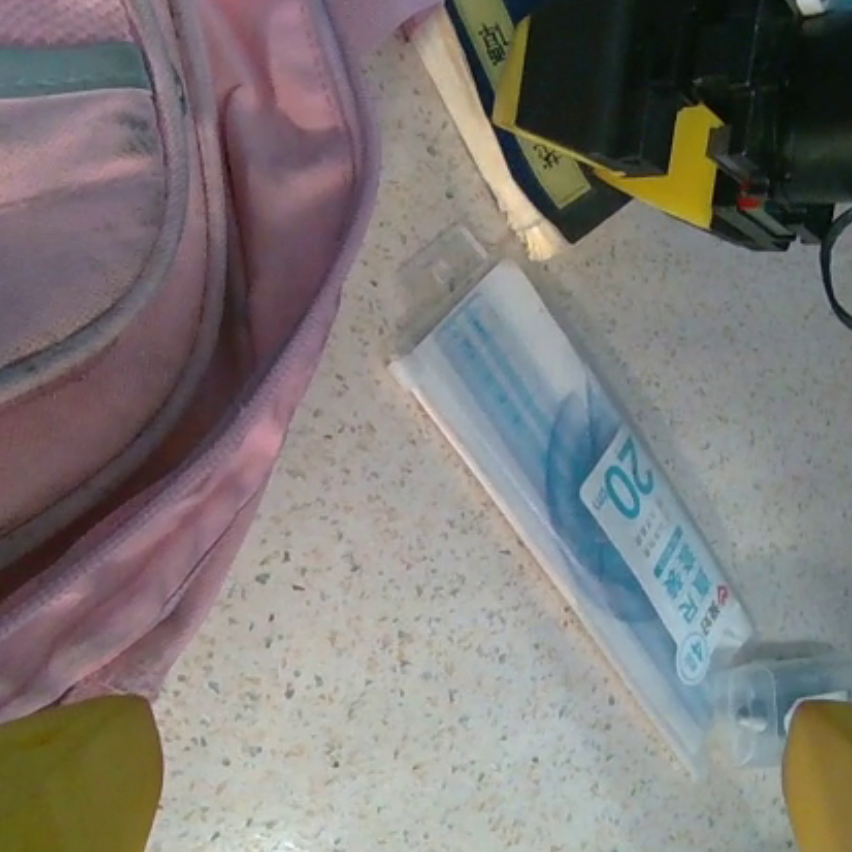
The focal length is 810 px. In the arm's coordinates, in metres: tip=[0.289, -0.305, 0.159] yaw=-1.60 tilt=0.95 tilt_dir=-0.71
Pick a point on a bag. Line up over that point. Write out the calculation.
Bag: at (89, 170)
Spot straight below the gripper: (87, 675)
Offset right in the image ~ -0.033 m
Offset up in the image ~ 0.091 m
Image right, in the arm's axes = (cos(yaw), sin(yaw)) = (cos(-1.60), sin(-1.60)) = (-0.029, -1.000)
Image up, in the arm's axes = (-sin(yaw), cos(yaw)) = (1.000, -0.029)
Move = offset right * image right + offset up * image up = -0.033 * (-0.029, -1.000) + 0.091 * (1.000, -0.029) = (0.092, 0.030) m
Target = tip + move = (0.289, -0.305) + (0.092, 0.030) = (0.381, -0.275) m
Length of the move = sqrt(0.092**2 + 0.030**2) = 0.097 m
Lined up already (within 0.02 m)? 0.097 >= 0.02, so no
